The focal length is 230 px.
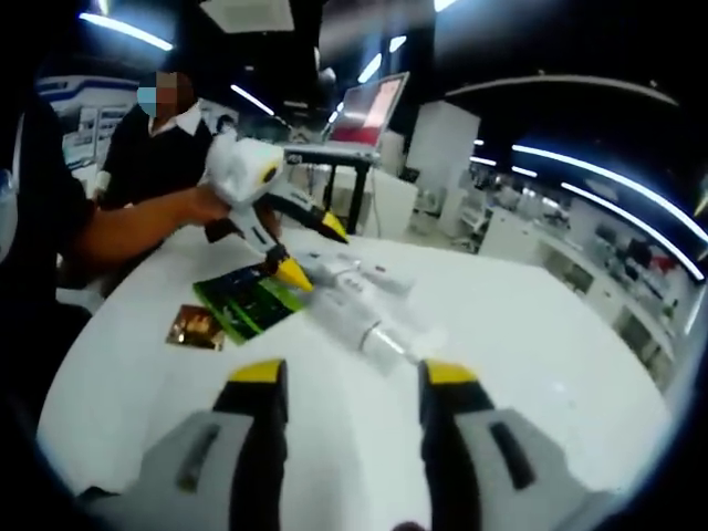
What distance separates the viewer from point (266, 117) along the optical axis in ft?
13.667

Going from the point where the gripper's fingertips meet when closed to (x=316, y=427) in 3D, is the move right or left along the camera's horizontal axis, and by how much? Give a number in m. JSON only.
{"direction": "left", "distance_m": 0.039}

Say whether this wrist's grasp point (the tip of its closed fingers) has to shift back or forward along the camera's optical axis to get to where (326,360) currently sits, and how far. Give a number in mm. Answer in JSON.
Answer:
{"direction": "forward", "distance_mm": 80}

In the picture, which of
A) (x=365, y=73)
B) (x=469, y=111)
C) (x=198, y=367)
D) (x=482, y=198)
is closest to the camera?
(x=198, y=367)

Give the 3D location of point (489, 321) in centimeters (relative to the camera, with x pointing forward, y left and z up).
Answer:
(31.7, -21.8, -9.6)

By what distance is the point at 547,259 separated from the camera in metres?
1.980

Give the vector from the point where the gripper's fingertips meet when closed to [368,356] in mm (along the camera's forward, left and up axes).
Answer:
(92, -4, -41)

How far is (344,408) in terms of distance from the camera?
0.163 meters

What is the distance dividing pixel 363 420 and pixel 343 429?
0.062ft

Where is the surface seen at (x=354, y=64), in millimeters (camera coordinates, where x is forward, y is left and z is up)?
(3242, -20, 3754)

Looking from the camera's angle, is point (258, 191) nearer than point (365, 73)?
Yes

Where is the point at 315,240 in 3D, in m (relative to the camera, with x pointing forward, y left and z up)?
(0.459, 0.075, 0.041)

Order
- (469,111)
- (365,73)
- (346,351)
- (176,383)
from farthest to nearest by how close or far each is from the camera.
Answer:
(469,111)
(365,73)
(346,351)
(176,383)

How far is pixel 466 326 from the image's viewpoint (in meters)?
0.296

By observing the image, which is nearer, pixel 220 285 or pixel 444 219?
pixel 220 285

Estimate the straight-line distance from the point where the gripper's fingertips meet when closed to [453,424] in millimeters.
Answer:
73

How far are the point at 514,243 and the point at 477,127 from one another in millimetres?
3252

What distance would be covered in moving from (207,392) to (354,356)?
0.475 feet

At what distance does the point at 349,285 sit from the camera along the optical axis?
0.283 m

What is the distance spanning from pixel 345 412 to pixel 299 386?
0.045m

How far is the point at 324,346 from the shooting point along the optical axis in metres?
0.222

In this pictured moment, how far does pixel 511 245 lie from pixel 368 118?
7.964ft

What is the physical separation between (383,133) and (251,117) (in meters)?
5.208

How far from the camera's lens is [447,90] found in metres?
3.233

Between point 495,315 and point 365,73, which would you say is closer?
point 495,315

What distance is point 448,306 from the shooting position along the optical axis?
336 millimetres

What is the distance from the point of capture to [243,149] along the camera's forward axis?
19.9 cm
